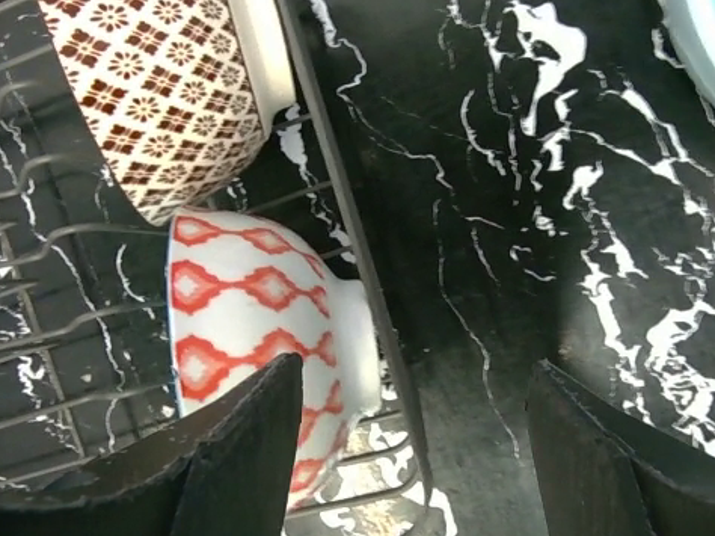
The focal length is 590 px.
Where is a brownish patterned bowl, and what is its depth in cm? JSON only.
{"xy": [180, 77], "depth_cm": 16.6}
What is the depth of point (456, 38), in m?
0.27
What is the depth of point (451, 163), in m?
0.27
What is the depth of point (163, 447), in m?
0.09
